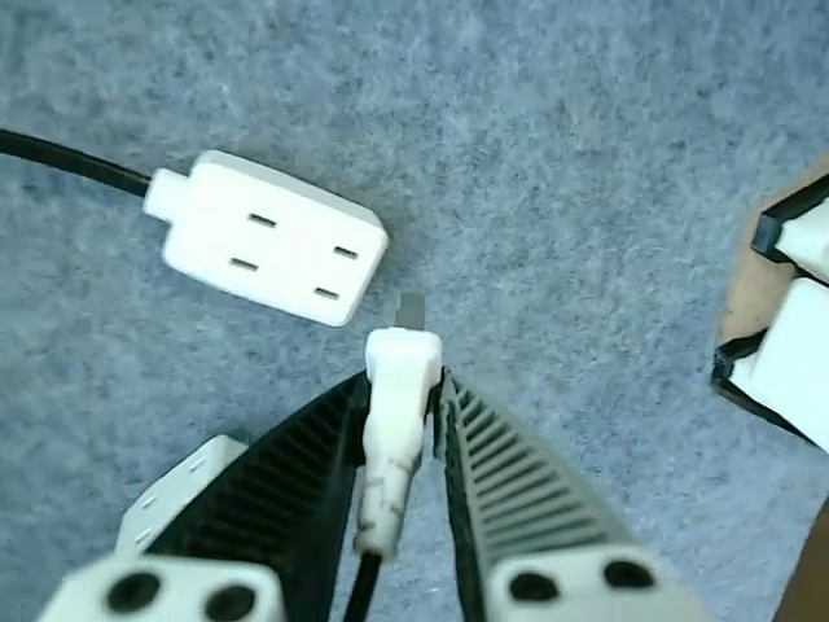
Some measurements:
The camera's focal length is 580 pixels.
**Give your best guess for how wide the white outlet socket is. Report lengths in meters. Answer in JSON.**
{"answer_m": 0.032}

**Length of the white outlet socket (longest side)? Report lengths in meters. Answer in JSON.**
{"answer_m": 0.056}

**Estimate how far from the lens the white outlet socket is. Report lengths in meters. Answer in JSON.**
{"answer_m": 0.142}

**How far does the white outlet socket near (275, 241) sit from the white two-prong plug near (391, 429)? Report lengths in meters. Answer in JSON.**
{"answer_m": 0.056}

